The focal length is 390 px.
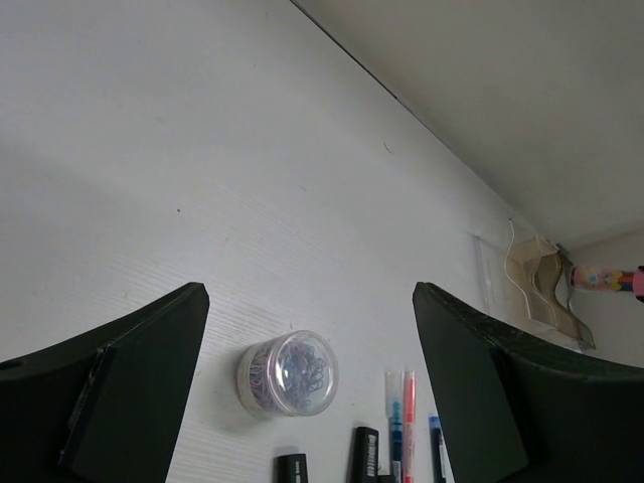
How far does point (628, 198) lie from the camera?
75.9cm

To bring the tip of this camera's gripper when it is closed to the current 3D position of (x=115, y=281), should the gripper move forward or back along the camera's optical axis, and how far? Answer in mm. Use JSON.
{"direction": "forward", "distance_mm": 112}

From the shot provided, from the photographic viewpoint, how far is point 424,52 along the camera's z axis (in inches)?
22.58

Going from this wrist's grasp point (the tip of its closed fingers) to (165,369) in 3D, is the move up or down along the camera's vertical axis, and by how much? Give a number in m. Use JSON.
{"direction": "down", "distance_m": 0.018}

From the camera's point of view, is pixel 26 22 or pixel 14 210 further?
pixel 26 22

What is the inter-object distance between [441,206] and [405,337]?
0.785ft

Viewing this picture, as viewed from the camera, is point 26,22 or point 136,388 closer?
point 136,388

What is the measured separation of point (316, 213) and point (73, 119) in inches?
8.73

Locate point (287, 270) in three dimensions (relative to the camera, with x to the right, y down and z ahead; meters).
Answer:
(-0.034, 0.021, 0.360)

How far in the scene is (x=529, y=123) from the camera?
647 millimetres

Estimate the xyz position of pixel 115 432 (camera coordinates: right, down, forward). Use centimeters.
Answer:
(-4.5, 4.0, 8.4)

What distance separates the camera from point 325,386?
0.28 m

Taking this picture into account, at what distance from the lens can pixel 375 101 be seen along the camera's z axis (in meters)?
0.57

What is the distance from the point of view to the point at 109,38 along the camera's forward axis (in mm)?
320

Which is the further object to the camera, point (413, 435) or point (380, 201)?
point (380, 201)

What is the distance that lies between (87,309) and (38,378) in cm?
21.1

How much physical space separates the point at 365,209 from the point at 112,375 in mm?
400

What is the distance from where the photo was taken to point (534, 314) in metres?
0.55

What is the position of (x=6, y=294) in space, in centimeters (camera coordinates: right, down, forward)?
(-18.1, 2.7, 22.2)

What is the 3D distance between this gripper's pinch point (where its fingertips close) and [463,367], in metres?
0.07

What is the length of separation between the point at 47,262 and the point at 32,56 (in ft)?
0.50

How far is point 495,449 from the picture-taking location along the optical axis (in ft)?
0.26

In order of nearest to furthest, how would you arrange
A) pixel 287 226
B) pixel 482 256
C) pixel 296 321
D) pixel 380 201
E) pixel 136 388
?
pixel 136 388 → pixel 296 321 → pixel 287 226 → pixel 380 201 → pixel 482 256

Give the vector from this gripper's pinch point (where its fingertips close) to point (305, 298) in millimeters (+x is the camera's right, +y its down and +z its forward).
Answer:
(-12, 31, 213)

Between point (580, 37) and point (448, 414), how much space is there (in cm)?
60.8

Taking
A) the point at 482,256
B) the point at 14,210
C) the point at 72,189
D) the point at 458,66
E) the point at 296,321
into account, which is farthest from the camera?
the point at 482,256

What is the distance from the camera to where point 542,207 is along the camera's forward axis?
32.19 inches
